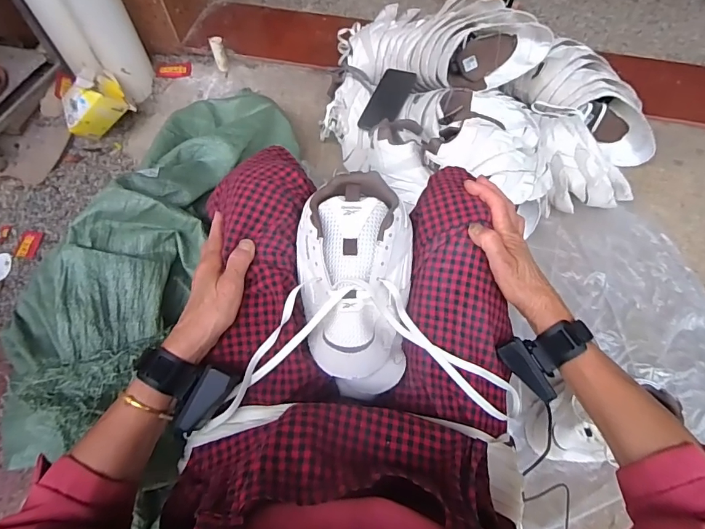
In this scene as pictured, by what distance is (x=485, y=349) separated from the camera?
452 millimetres

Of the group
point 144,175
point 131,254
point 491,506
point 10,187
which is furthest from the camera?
point 10,187

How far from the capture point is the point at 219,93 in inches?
43.28

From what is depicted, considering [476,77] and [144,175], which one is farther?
[476,77]

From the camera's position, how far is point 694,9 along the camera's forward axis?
1.144 m

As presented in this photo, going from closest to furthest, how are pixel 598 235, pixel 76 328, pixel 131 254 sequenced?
pixel 76 328 → pixel 131 254 → pixel 598 235

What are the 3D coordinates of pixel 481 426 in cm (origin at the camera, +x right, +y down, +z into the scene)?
(13.4, 16.8, 44.2)

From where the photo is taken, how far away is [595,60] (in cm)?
90.0

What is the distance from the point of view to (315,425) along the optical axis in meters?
0.371

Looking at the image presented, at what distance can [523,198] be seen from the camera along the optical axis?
0.742m

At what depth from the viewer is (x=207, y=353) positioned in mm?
461

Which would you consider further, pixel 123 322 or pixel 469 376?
pixel 123 322

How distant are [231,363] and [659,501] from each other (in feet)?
1.335

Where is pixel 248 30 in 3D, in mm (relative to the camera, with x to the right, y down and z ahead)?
(-288, -649, 1179)

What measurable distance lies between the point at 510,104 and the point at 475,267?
54.5 centimetres

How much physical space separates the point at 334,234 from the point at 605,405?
305 millimetres

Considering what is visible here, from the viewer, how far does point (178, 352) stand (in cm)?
42.5

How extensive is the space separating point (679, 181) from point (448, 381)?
85.4 cm

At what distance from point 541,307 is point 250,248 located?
0.315m

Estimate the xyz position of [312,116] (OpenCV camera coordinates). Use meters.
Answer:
(-0.098, -0.363, 1.044)

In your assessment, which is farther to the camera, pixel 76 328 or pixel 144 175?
pixel 144 175

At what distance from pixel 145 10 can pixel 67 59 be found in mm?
243

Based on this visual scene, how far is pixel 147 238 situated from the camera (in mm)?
598
